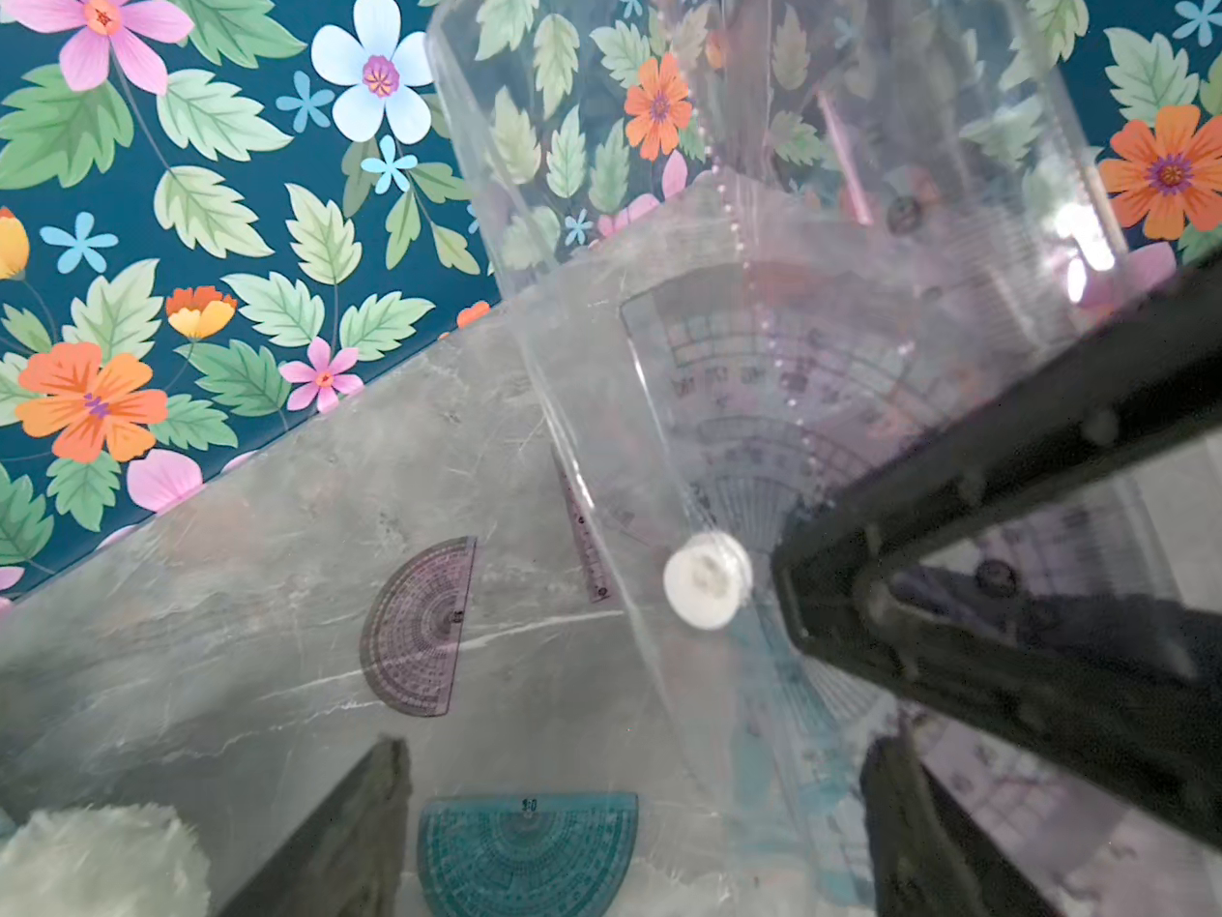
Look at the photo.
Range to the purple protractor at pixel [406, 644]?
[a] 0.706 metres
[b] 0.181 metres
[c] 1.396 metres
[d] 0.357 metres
d
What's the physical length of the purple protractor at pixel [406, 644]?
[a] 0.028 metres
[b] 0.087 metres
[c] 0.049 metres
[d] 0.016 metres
b
